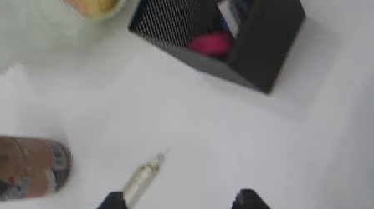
[request] Measure the gap from the fingertips to the pink sharpener at (212,42). I need it in inches. No need to be exact. Spell it out.
[reply] Eight inches.
